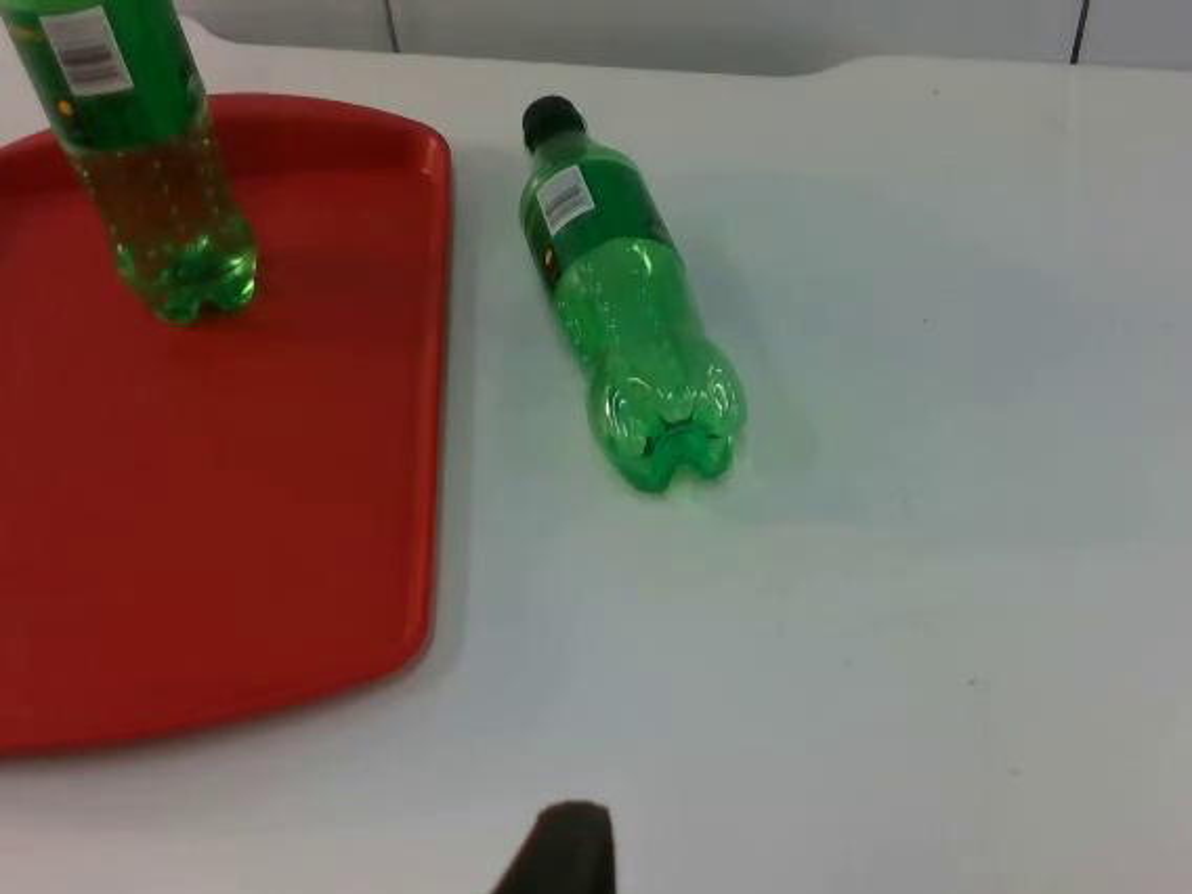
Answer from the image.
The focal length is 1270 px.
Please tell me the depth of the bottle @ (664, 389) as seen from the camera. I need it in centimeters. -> roughly 48.7 cm
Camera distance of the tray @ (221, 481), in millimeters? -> roughly 529 mm
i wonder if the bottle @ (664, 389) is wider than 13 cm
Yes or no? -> no
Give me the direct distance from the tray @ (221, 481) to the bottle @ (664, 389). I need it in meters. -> roughly 0.190 m
